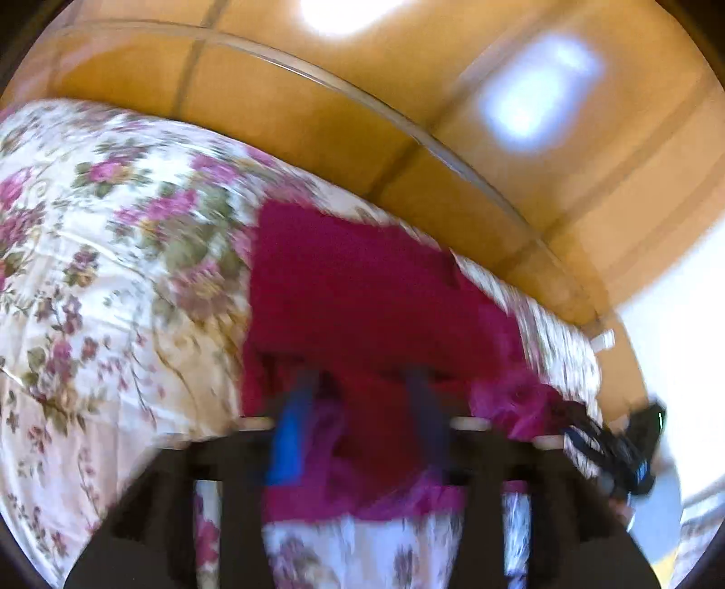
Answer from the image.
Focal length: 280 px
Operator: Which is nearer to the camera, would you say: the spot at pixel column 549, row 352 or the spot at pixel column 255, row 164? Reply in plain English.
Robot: The spot at pixel column 255, row 164, I think.
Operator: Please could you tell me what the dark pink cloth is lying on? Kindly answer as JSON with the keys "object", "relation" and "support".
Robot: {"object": "dark pink cloth", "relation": "on", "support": "white fabric"}
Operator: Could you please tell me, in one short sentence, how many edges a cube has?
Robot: A cube has twelve edges.
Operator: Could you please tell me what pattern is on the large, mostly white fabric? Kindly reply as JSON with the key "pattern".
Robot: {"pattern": "floral"}
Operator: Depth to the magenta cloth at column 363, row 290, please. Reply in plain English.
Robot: Approximately 27.7 cm.
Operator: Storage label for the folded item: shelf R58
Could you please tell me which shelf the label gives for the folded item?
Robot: Shelf R58
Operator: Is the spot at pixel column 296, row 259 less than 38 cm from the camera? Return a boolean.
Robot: true
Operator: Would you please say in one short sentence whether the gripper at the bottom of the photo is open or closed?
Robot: The gripper is open.
